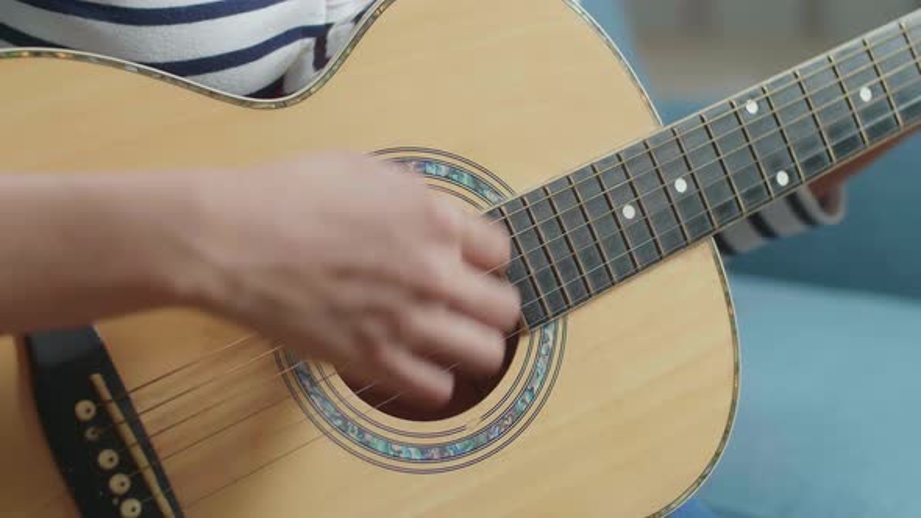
How much distance separates the camera from the surface at (508, 69)?
782 mm
Check: the fret located at (568, 241) nearer than 1300 mm to camera?
Yes
In this picture, how far from the camera is the guitar soundhole located at (453, 408)?
803 mm
Checking: how far is the surface at (570, 272) from my camera right now?
768 mm
Looking at this photo, what's the depth of the surface at (662, 387)?
794 mm
how far away is the surface at (545, 337) from the camera in this shot
773 mm
